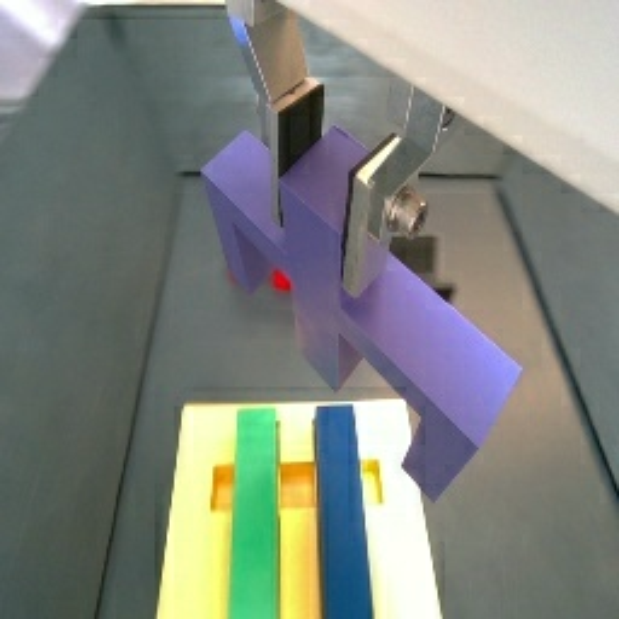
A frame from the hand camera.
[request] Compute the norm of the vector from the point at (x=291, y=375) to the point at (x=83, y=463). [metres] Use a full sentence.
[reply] The Euclidean distance from the point at (x=291, y=375) to the point at (x=83, y=463) measures 0.23 metres.
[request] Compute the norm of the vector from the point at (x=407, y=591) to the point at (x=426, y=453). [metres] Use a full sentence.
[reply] The Euclidean distance from the point at (x=407, y=591) to the point at (x=426, y=453) measures 0.19 metres.
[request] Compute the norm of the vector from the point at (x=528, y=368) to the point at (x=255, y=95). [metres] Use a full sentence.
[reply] The Euclidean distance from the point at (x=528, y=368) to the point at (x=255, y=95) measures 0.51 metres.
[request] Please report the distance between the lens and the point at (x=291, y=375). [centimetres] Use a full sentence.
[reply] From the lens, the point at (x=291, y=375) is about 47 centimetres away.
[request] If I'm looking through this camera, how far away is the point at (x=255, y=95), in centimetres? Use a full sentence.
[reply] The range from the camera to the point at (x=255, y=95) is 63 centimetres.
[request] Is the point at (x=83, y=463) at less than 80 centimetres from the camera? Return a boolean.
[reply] True
